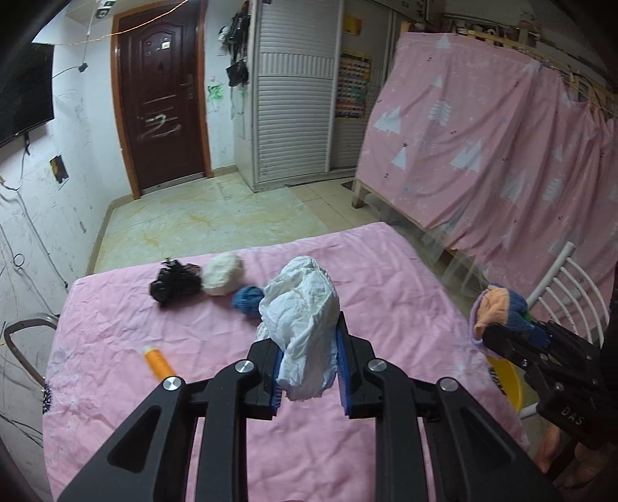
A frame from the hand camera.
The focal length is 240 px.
> Need to know if the white ball at (224,274) is further from the camera than the door at (162,92). Reply YES or NO.
NO
> what is distance of the pink curtain at (483,134) to the camera
Roughly 88.4 cm from the viewpoint.
> I'm checking: the spot at pixel (490,397) further than 9 cm from the camera? Reply YES or NO.
YES
> Measured from the camera, is the black crumpled bag at (175,284) farther than the crumpled white paper wad at (305,312)? Reply YES or NO.
YES
> Which of these two is further from the camera: the blue yarn ball at (247,299), the pink-covered table at (347,444)?
Farther: the blue yarn ball
> The spot at pixel (332,136) and the louvred wardrobe at (294,89): which of them is farther from the lens?
The spot at pixel (332,136) is further.
> Is the camera more than 100 cm away from the spot at pixel (365,66)? Reply YES or NO.
YES
> Tell which is farther away: the spot at pixel (421,197) or the spot at pixel (311,111).
The spot at pixel (311,111), I'd say.
